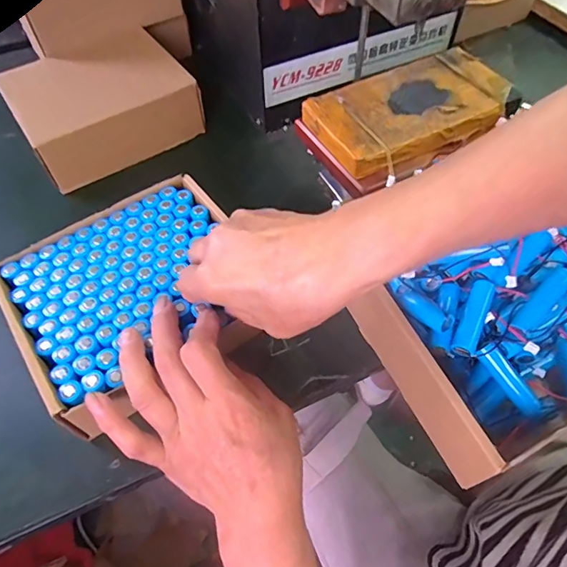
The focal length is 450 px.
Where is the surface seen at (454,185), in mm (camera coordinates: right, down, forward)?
(74, -42, 198)

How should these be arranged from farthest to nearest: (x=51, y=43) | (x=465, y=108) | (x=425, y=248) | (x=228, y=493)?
(x=51, y=43) > (x=465, y=108) > (x=228, y=493) > (x=425, y=248)

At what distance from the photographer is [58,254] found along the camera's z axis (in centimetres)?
33.0

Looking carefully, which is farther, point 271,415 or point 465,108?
point 465,108

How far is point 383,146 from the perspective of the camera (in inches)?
12.57

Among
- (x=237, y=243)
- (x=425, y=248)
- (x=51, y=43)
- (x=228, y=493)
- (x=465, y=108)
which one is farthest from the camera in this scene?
(x=51, y=43)

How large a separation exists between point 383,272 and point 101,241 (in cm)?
22.4

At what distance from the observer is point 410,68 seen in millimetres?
373

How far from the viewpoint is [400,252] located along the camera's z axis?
20.3 centimetres

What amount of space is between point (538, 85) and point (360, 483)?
0.490m

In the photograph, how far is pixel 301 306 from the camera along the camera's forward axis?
0.224 metres

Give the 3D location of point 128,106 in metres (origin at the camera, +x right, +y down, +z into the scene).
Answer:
(-0.149, -0.170, 0.436)

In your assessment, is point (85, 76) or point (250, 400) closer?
point (250, 400)

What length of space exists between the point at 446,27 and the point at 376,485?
0.479m

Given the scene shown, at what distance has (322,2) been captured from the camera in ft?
1.176

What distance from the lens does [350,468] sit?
0.460 meters

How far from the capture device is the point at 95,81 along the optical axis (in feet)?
1.495

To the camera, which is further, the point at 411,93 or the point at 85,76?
the point at 85,76

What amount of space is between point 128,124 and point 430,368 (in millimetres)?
360

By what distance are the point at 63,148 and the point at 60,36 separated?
14.9 cm

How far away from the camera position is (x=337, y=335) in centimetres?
34.7

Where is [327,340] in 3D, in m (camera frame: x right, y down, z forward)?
(0.033, 0.044, 0.344)

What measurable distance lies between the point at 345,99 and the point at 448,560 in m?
0.370
